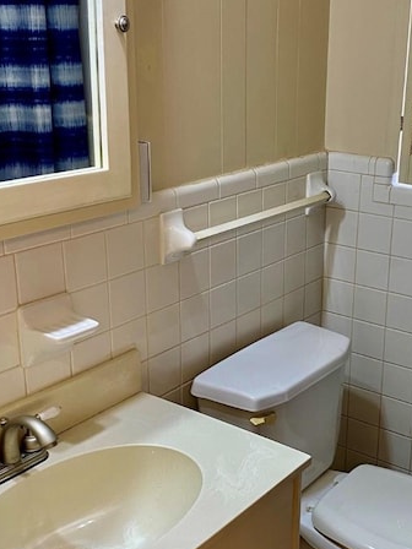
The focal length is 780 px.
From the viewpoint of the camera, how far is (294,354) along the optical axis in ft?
6.27

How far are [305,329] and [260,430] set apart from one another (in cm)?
39

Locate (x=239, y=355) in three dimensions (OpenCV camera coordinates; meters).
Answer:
(0.08, 0.20, 1.89)

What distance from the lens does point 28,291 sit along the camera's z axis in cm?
145

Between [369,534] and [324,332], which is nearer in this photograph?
[369,534]

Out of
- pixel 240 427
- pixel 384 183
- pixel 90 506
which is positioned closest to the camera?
pixel 90 506

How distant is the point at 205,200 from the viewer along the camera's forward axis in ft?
5.86

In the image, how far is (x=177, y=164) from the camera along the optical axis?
5.63ft

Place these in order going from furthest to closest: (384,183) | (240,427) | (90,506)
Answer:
(384,183), (240,427), (90,506)

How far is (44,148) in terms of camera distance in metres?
1.45

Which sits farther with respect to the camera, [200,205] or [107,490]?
[200,205]

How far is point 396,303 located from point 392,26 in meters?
0.74

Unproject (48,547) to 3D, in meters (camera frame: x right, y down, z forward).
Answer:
(-0.28, 0.48, 1.40)

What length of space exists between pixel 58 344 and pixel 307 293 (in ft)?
3.19

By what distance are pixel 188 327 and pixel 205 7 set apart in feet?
2.32

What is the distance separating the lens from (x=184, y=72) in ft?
5.51

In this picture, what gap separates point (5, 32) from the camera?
1374mm

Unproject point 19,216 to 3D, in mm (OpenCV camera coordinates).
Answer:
(-318, -99, 1377)

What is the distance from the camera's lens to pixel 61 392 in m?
1.53

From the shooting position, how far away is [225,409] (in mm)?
1775

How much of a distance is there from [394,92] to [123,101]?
2.76 feet

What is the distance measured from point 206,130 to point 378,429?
107cm

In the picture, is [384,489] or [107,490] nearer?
[107,490]
